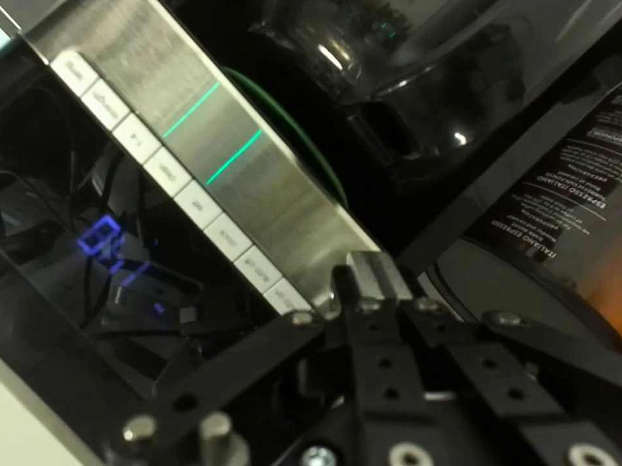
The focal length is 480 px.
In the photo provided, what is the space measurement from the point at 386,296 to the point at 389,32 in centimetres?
13.5

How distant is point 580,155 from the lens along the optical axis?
29.6 centimetres

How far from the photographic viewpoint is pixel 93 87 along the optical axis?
0.542ft

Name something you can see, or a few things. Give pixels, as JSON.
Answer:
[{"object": "silver trim band", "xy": [230, 155]}]

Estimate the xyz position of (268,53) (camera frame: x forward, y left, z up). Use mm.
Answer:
(217, 20, 82)

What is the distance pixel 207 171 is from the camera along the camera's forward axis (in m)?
0.172

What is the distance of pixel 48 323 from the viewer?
0.165m

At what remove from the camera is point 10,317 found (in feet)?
0.534

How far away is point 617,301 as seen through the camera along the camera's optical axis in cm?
26.2

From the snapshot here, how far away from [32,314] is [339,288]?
110 millimetres

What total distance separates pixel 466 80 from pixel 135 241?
4.92 inches

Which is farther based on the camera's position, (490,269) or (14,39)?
(490,269)

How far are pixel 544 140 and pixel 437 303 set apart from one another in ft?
0.585

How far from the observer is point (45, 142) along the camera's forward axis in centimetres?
16.5

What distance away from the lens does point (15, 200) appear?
0.536 ft

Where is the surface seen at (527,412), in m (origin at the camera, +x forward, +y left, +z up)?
(0.087, -0.038, -0.032)

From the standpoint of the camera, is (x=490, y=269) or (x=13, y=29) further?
(x=13, y=29)

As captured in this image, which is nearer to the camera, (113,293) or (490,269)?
(113,293)
